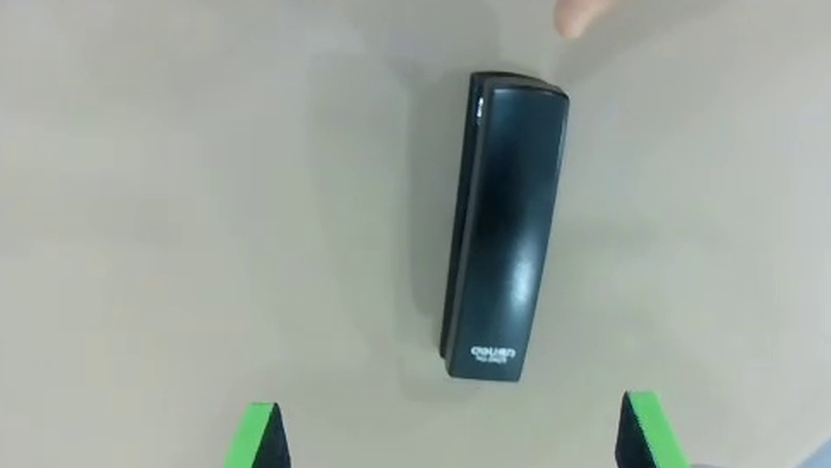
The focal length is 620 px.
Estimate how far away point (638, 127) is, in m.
0.255
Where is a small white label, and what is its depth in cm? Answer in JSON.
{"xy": [497, 355], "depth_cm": 22.9}
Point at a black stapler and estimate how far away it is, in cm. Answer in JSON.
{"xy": [516, 115], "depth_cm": 20.1}
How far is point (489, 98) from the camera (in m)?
0.200
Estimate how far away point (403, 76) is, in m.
0.246
